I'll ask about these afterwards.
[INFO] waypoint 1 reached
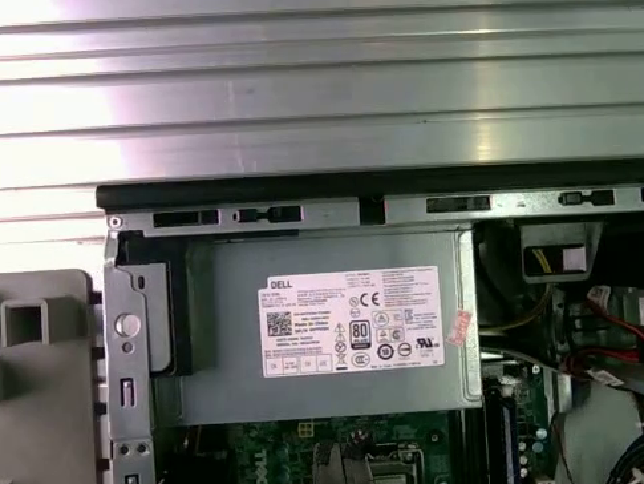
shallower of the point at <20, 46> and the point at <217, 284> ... The point at <217, 284>.
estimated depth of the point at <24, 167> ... 0.37 m.
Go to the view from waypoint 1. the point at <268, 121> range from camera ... 0.38 m.
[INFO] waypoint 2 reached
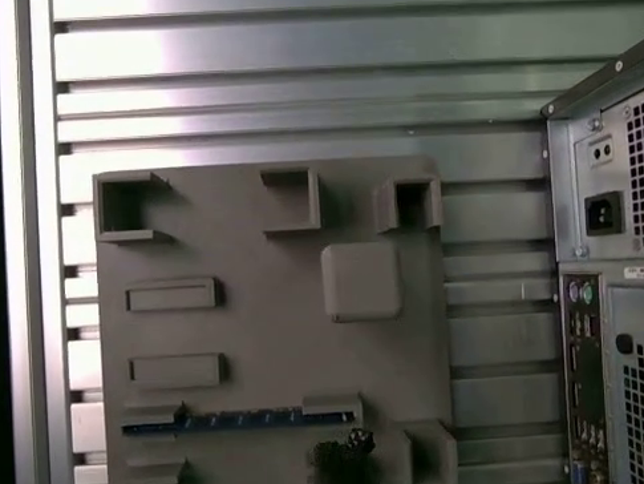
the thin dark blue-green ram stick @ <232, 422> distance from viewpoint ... 0.30 m.
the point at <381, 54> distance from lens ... 0.35 m.
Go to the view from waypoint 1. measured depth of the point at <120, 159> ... 0.38 m.
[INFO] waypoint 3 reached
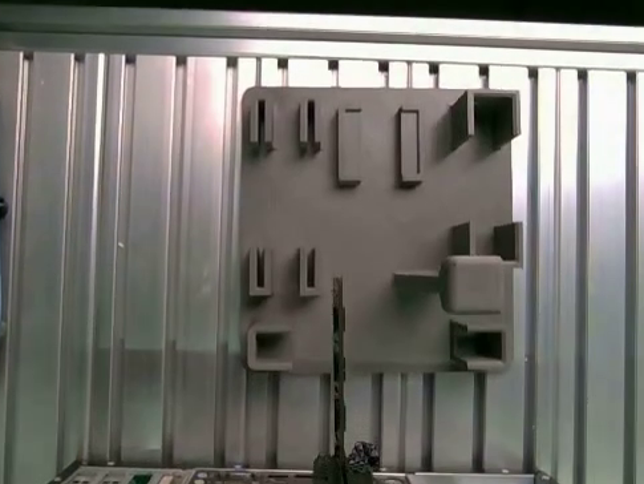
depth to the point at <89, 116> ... 0.40 m.
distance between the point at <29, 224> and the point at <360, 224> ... 0.25 m.
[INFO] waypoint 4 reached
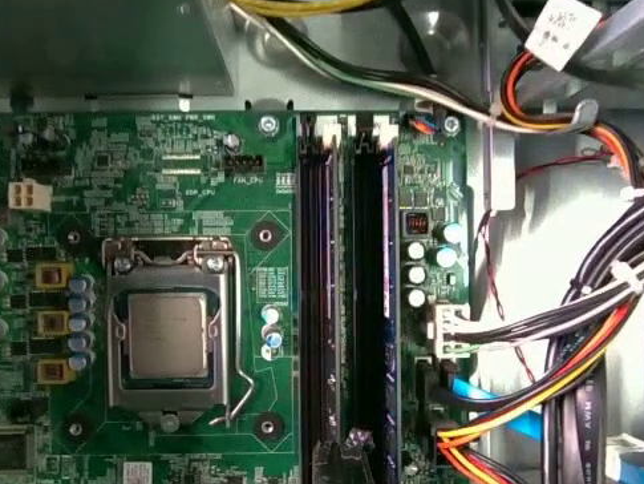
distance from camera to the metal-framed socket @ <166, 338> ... 0.20 m.
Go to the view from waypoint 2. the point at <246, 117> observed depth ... 0.34 m.
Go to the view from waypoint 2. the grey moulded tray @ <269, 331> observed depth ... 0.33 m.
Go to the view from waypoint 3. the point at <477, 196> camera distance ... 0.41 m.
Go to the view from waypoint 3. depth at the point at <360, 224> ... 0.40 m.
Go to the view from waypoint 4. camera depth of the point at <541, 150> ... 0.23 m.
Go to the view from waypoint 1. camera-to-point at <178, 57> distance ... 0.38 m.
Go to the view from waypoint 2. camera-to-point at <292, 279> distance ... 0.33 m.
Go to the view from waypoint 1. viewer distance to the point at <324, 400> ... 0.22 m.
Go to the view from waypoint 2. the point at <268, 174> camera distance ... 0.30 m.
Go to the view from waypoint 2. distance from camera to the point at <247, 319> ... 0.33 m.
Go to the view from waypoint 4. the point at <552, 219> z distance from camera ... 0.23 m.
